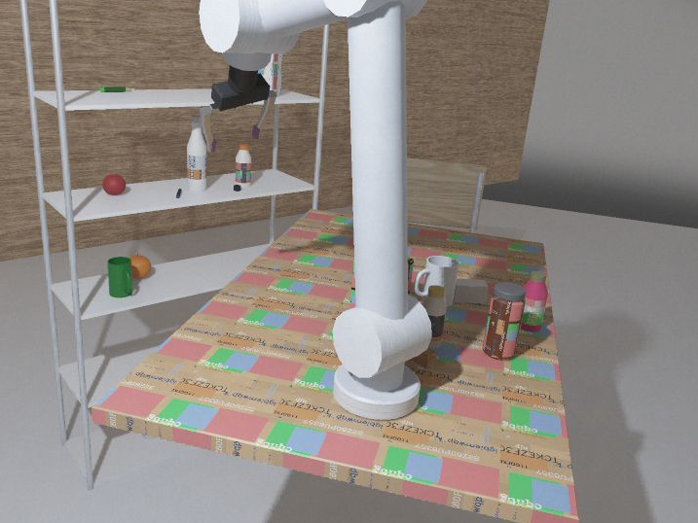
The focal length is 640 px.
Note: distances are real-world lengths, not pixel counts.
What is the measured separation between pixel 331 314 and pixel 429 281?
22.9cm

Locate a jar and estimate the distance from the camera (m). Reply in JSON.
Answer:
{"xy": [504, 321], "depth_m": 1.163}

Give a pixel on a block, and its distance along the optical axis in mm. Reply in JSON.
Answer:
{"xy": [470, 291], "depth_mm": 1413}

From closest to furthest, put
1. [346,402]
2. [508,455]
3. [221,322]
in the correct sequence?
[508,455] → [346,402] → [221,322]

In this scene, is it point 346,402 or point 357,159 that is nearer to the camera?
point 357,159

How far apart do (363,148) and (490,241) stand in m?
1.007

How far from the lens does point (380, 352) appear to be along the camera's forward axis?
0.938 m

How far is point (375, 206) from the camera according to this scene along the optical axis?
91.9 centimetres

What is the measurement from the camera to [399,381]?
40.02 inches

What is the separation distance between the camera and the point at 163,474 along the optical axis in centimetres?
210.7

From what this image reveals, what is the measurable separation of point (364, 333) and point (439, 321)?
11.21 inches

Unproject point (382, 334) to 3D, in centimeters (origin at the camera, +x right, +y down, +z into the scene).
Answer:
(4.8, 10.7, 94.1)

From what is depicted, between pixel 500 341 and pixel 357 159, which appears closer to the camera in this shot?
pixel 357 159

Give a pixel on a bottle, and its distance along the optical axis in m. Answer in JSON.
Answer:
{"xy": [534, 302], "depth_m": 1.293}

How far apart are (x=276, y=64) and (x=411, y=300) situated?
1.246 metres

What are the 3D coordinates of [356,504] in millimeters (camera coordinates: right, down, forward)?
(25, 770, 2056)

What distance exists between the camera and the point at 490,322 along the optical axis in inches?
46.63

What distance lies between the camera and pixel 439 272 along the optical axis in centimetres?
136.5

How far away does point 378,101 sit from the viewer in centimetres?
88.0

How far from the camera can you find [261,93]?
1.100 meters
